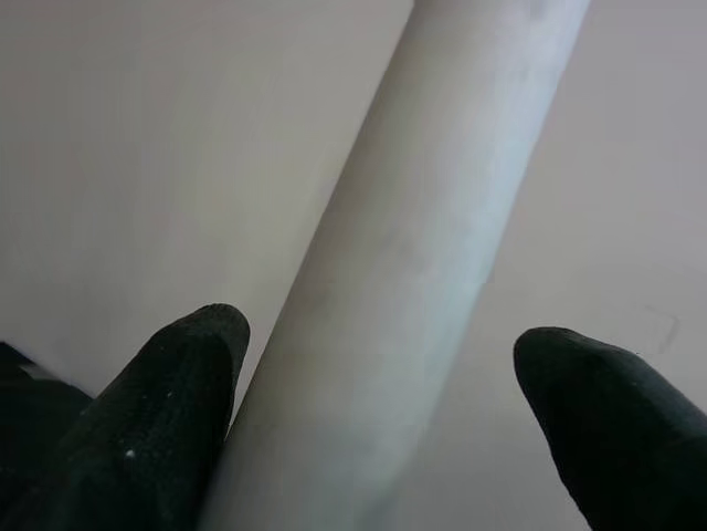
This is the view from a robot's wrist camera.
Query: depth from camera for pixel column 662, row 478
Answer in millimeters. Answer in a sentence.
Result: Pixel column 662, row 478 appears at a camera distance of 61 millimetres.
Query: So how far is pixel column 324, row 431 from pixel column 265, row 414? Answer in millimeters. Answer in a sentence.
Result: Going straight from pixel column 324, row 431 to pixel column 265, row 414 covers 11 millimetres.
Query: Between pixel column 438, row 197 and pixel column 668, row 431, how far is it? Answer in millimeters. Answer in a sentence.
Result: The estimated distance from pixel column 438, row 197 to pixel column 668, row 431 is 49 millimetres.
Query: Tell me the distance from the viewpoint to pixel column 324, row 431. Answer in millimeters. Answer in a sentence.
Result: Pixel column 324, row 431 lies at roughly 74 millimetres from the camera.
